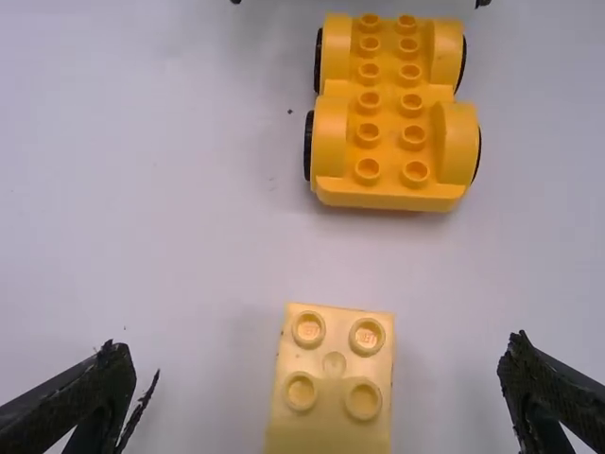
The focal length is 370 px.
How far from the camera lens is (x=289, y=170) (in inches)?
6.08

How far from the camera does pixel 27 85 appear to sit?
18.1cm

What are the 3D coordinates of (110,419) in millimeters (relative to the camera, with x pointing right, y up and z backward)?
(-45, -43, -82)

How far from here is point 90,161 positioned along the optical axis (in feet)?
0.521

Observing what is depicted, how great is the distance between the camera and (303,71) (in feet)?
0.596

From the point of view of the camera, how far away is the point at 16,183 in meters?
0.154

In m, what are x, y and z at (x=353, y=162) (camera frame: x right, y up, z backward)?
(0.015, 0.024, -0.131)

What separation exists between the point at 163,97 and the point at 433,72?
12.3 centimetres

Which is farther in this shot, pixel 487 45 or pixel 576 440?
pixel 487 45

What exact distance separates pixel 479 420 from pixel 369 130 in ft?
0.336

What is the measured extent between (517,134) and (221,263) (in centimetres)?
13.8

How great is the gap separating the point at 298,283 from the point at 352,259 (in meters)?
0.022

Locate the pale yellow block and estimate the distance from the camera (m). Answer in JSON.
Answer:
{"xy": [331, 379], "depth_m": 0.099}

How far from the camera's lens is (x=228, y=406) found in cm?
11.4

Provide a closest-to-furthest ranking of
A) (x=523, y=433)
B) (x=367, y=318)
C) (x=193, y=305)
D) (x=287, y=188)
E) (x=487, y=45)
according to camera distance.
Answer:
(x=523, y=433), (x=367, y=318), (x=193, y=305), (x=287, y=188), (x=487, y=45)

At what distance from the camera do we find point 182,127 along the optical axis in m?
0.167

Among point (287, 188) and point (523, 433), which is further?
point (287, 188)

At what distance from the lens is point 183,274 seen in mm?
134
